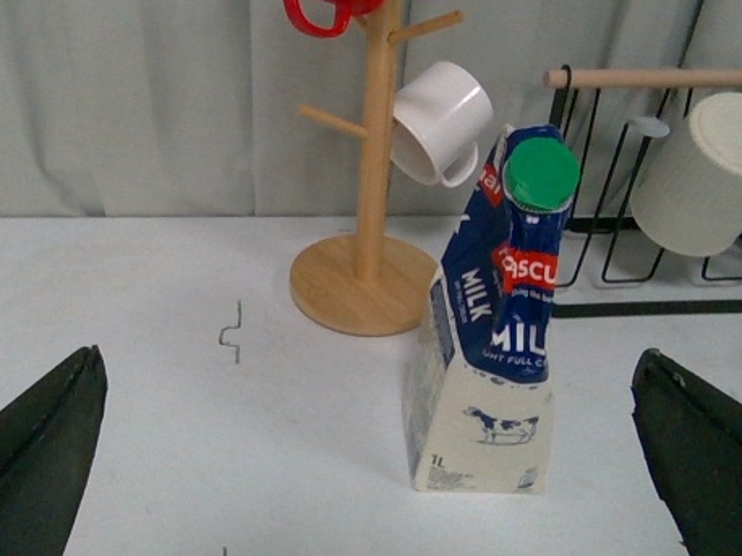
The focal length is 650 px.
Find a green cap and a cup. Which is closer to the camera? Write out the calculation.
Green cap: at (541, 171), depth ≈ 27.1 cm
Cup: at (444, 109), depth ≈ 45.1 cm
Comparison: 27.1 < 45.1
Closer to the camera: green cap
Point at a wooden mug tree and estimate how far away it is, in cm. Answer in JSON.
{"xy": [360, 284], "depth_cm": 51.3}
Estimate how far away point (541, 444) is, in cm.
33.1
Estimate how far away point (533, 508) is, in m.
0.361
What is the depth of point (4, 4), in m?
0.484
